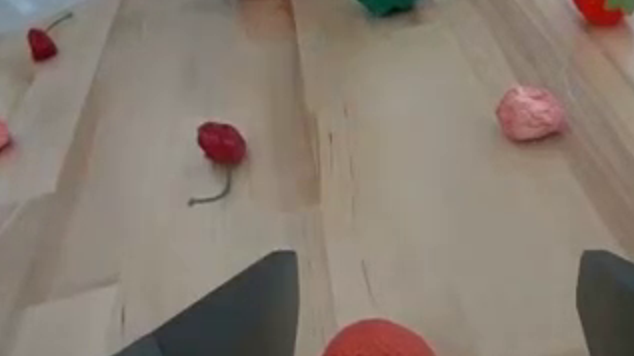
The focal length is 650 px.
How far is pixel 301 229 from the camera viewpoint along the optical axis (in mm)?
287

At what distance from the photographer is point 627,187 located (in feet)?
0.836

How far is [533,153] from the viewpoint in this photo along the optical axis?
0.933ft

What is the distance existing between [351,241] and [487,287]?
62 millimetres

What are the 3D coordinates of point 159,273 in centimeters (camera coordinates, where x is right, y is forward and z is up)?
(-6.7, 29.0, -4.1)

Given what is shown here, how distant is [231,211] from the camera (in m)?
0.308

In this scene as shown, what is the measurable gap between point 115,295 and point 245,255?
0.057 meters

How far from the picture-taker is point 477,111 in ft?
1.042

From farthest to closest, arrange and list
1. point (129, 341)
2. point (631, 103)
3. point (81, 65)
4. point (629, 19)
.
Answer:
point (81, 65) > point (629, 19) > point (631, 103) > point (129, 341)

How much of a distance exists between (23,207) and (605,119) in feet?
0.968

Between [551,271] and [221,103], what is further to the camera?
[221,103]

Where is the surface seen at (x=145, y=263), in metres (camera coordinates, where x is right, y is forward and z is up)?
(-0.075, 0.297, -0.037)

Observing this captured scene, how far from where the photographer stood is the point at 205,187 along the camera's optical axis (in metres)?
0.327

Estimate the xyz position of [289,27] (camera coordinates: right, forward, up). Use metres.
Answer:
(-0.017, 0.434, 0.101)

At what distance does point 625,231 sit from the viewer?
23.9cm

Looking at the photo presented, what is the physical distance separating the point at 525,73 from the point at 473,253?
0.127 meters

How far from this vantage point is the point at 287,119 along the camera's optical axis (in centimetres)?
35.5

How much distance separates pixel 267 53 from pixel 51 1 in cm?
22.9

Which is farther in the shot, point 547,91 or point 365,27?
point 365,27

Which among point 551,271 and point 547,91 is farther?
point 547,91

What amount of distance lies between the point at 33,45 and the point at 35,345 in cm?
28.2

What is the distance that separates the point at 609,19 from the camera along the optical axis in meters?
0.339

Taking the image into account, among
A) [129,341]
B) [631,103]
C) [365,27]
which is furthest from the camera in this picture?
[365,27]
